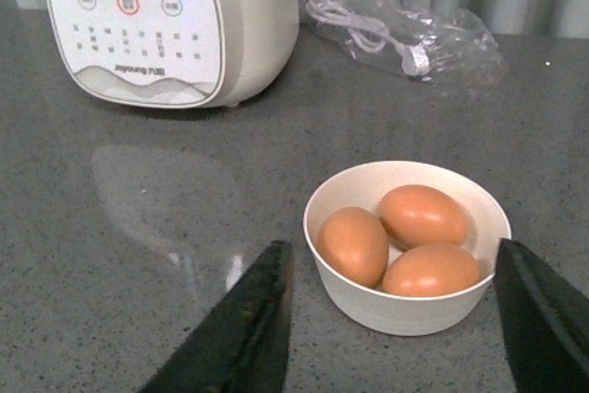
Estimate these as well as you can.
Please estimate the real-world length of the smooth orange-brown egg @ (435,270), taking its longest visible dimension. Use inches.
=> around 2.0 inches
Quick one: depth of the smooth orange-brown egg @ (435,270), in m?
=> That's 0.290 metres.
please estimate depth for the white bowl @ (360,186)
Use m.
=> That's 0.360 metres.
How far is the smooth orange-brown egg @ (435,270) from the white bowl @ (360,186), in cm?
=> Estimated: 8.7 centimetres.
